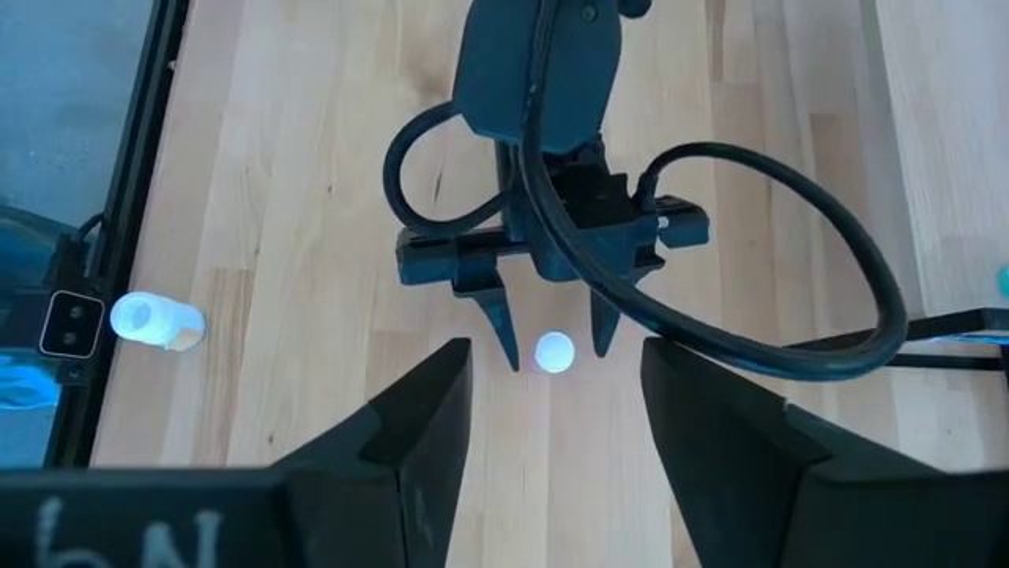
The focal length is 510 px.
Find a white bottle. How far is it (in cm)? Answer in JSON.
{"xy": [152, 321], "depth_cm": 33.2}
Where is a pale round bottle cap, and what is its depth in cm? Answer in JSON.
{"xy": [555, 346], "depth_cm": 34.1}
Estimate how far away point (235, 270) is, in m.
0.402
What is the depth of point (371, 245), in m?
0.413
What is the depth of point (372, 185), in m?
0.424
